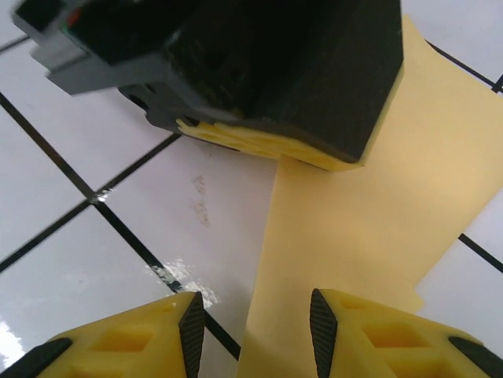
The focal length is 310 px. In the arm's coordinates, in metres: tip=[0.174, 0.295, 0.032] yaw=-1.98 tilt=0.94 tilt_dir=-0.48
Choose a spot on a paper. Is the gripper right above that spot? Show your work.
Paper: at (362, 231)
Spot straight below the gripper: (251, 315)
Offset right in the picture ≈ 0.048 m
Offset up in the picture ≈ 0.033 m
Picture right, in the arm's axes = (cos(yaw), sin(yaw)) = (cos(-1.98), sin(-1.98)) = (-0.398, -0.917)
Picture up, in the arm's axes = (-sin(yaw), cos(yaw)) = (0.917, -0.398)
Move = offset right · picture right + offset up · picture up = 0.048 · (-0.398, -0.917) + 0.033 · (0.917, -0.398) = (0.011, -0.057) m
Target = tip + move = (0.174, 0.295) + (0.011, -0.057) = (0.185, 0.238) m
Distance to move = √(0.011² + (-0.057)²) = 0.058 m
Lined up (within 0.02 m)? 0.058 ≥ 0.02, so no
